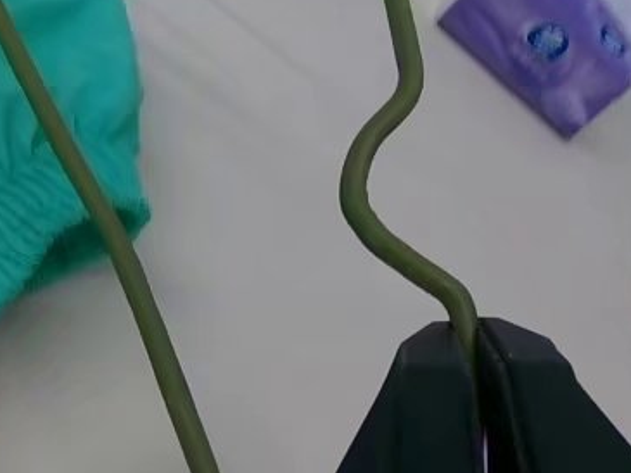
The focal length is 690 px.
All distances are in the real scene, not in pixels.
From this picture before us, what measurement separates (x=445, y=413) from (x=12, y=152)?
14.9 cm

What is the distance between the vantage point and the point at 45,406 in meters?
0.162

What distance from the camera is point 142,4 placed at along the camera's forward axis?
27.8 cm

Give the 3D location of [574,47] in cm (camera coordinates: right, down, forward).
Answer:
(16.5, -12.1, 42.6)

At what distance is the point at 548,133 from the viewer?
0.454 m

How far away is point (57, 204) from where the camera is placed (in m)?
0.177

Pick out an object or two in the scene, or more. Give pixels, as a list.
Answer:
- wire hanger [355, 182]

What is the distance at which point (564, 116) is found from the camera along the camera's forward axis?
0.449 meters

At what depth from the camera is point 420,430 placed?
6.8 cm

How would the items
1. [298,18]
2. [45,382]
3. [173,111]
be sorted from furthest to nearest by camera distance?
1. [298,18]
2. [173,111]
3. [45,382]

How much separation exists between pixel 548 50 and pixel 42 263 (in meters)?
0.356

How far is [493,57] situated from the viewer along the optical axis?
44.4 centimetres

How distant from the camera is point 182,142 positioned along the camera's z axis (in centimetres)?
24.3

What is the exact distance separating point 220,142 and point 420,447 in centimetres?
20.2

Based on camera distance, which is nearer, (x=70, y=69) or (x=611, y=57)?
(x=70, y=69)

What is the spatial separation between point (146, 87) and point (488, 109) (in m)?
0.239

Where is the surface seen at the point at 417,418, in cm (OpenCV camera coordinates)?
(1.1, 1.9, 6.9)

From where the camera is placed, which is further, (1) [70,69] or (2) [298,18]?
(2) [298,18]
